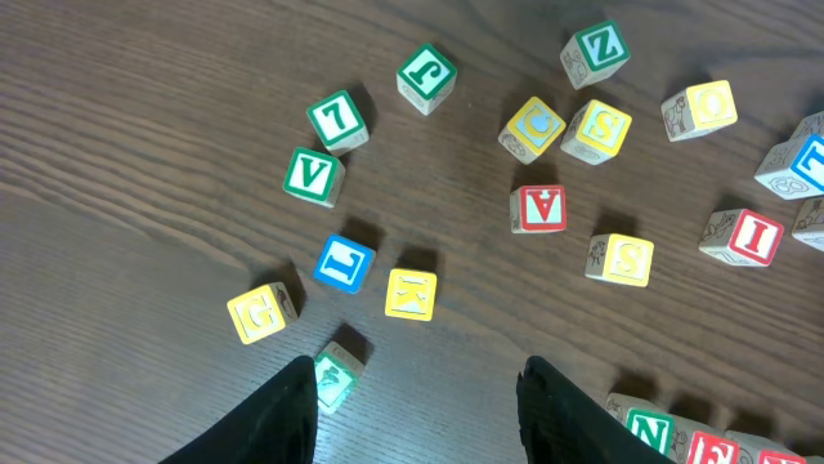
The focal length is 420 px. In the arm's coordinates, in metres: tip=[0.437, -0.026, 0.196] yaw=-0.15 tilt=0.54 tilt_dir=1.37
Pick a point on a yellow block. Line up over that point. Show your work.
Yellow block: pixel (413, 284)
Going straight down, the gripper lands at: (405, 309)
Error right in the picture ≈ 0.006 m
Error up in the picture ≈ 0.016 m
Picture right, in the arm's axes = (cos(yaw), sin(yaw)) = (cos(-0.15), sin(-0.15)) = (0.989, -0.149)
Picture up, in the arm's axes = (-sin(yaw), cos(yaw)) = (0.149, 0.989)
Move = error right * picture right + error up * picture up = 0.006 * (0.989, -0.149) + 0.016 * (0.149, 0.989) = (0.008, 0.015) m
Goal = tip + move = (0.437, -0.026) + (0.008, 0.015) = (0.445, -0.011) m
Length of the move = sqrt(0.008^2 + 0.015^2) = 0.017 m
Lined up before moving (within 0.02 m)? 0.017 < 0.02, so yes
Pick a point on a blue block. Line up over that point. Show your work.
Blue block: pixel (344, 263)
Going straight down, the gripper lands at: (405, 309)
Error right in the picture ≈ -0.039 m
Error up in the picture ≈ 0.029 m
Picture right, in the arm's axes = (cos(yaw), sin(yaw)) = (cos(-0.15), sin(-0.15)) = (0.989, -0.149)
Picture up, in the arm's axes = (-sin(yaw), cos(yaw)) = (0.149, 0.989)
Move = error right * picture right + error up * picture up = -0.039 * (0.989, -0.149) + 0.029 * (0.149, 0.989) = (-0.034, 0.034) m
Goal = tip + move = (0.437, -0.026) + (-0.034, 0.034) = (0.403, 0.008) m
Length of the move = sqrt((-0.034)^2 + 0.034^2) = 0.048 m
Lined up before moving (within 0.02 m)? 0.048 >= 0.02, so no
